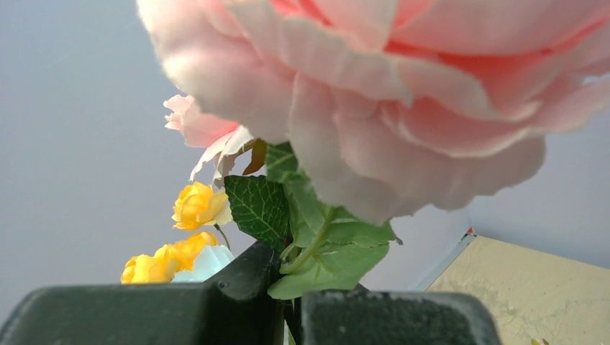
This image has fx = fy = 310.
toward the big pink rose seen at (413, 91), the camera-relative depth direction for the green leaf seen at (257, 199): closer
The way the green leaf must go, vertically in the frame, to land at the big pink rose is up.
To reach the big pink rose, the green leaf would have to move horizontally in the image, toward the right.
